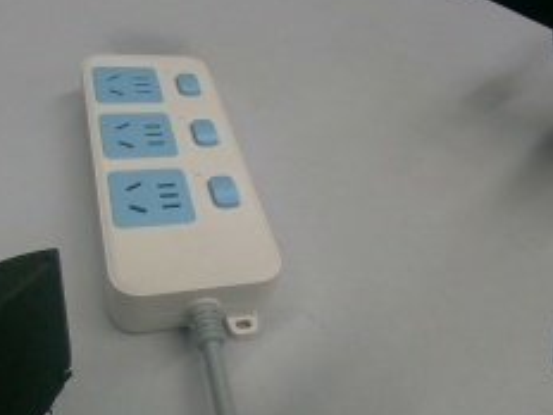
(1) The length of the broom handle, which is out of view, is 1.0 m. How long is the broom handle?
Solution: 1.0 m
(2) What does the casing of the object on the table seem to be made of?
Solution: Hard plastic
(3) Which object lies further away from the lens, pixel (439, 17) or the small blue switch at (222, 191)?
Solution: pixel (439, 17)
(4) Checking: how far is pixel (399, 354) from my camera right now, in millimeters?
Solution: 230 millimetres
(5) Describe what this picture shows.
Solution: A white and blue power strip with a grey cord lies on a plain grey surface, with dark gripper parts at the edges of the view.
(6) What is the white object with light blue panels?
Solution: It is a power strip with three outlets and a switch beside each one.
